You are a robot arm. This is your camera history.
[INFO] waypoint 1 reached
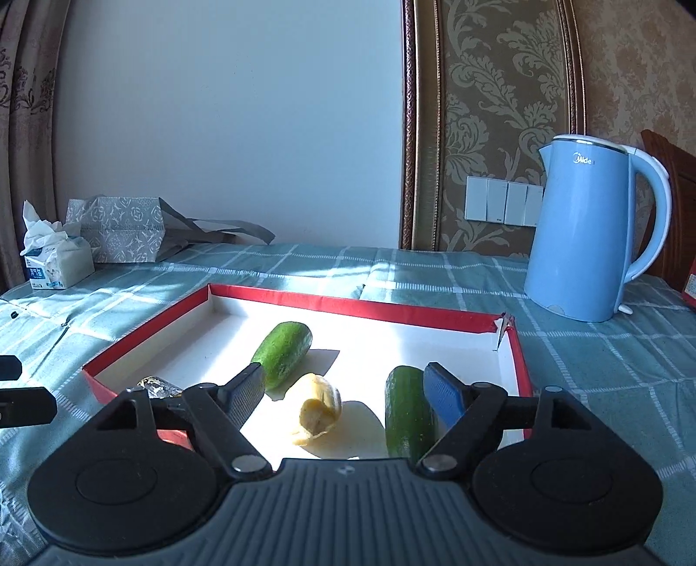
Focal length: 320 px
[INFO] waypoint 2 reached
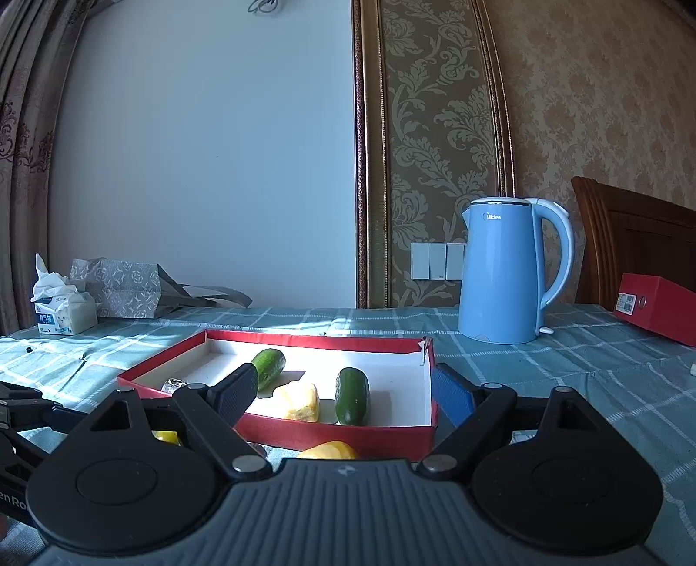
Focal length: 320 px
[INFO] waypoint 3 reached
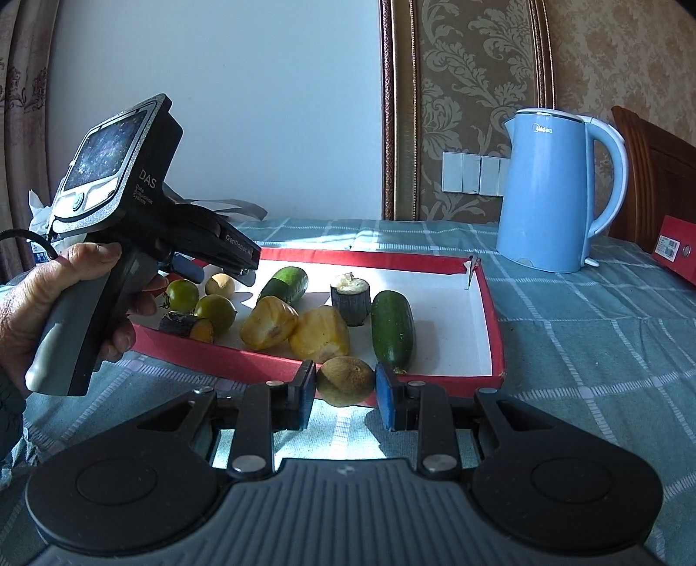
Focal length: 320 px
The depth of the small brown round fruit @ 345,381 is 5 in.
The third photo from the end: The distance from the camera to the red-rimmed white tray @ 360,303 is 12 in.
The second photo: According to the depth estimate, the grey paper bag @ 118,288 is 23 in from the camera.
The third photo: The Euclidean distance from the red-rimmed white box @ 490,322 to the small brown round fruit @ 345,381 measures 6 in.
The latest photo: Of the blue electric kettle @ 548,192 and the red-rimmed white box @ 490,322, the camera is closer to the red-rimmed white box.
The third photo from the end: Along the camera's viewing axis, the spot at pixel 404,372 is 8 in out.
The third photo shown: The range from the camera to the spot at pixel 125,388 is 8 in.
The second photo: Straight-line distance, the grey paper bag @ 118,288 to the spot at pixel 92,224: 22 in.
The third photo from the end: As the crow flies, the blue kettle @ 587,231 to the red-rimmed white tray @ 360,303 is 12 in.
